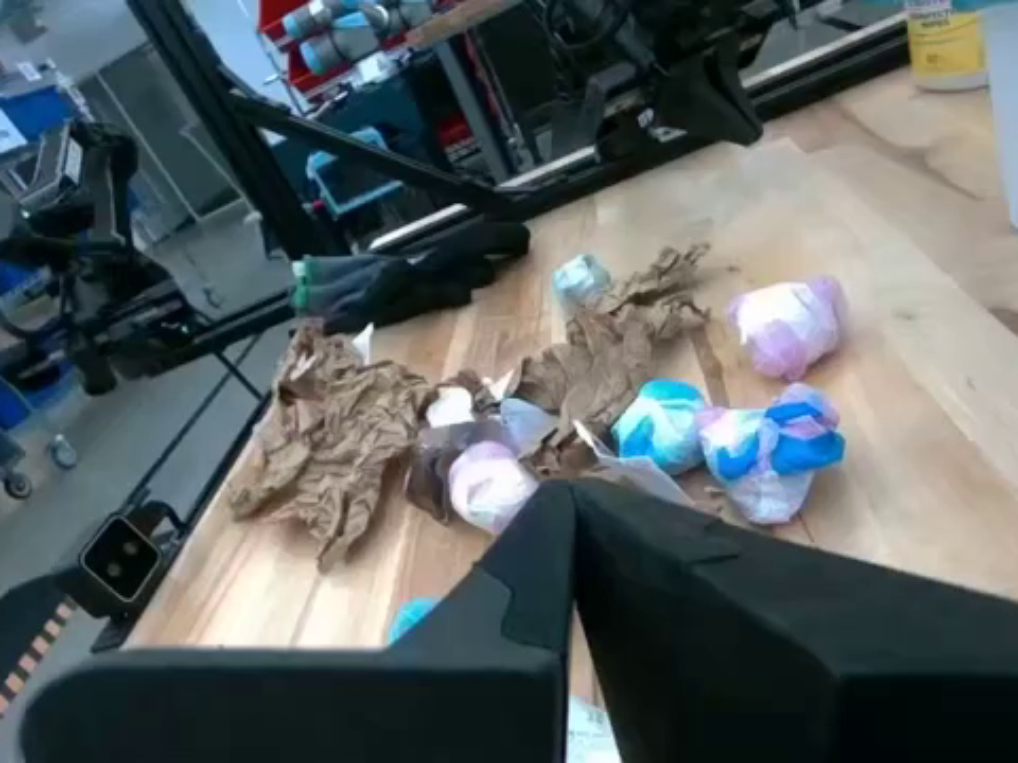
Prompt: How wide does the trash at pixel column 766, row 446 measure (inches)?
Response: 2.0 in

Prompt: Can you tell how far the trash at pixel column 766, row 446 is from the camera (inches)?
Response: 10.5 in

